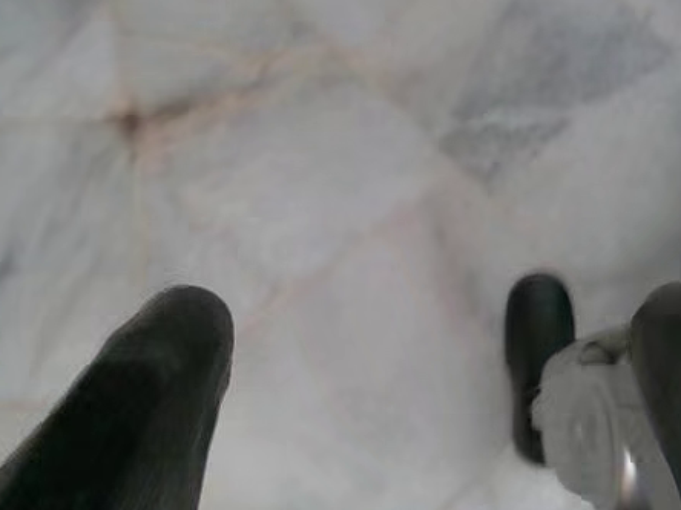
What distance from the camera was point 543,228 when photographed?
2.028 ft

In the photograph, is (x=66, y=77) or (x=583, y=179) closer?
(x=583, y=179)

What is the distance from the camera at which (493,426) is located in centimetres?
60.8

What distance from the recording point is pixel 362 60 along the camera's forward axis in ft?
2.15

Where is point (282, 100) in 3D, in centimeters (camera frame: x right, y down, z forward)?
(-5.9, -16.2, 66.5)

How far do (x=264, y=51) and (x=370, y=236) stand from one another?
0.23m

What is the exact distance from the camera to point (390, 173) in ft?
2.11

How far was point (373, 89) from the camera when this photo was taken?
25.67 inches

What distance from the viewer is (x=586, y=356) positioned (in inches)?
12.42

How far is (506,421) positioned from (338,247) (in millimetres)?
249

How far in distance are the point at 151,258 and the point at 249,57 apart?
0.779 ft

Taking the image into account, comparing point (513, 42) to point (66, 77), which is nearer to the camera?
point (513, 42)

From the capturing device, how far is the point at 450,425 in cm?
61.7

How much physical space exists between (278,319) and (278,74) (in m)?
0.26

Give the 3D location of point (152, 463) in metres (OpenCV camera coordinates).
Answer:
(-0.020, 0.022, 0.066)

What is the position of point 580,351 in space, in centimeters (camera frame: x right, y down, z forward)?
(13.3, 5.4, 33.0)

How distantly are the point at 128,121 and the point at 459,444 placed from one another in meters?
0.49

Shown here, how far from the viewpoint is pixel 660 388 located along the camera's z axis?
0.09m

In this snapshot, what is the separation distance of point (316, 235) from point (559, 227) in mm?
249

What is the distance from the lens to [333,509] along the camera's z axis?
0.62 meters
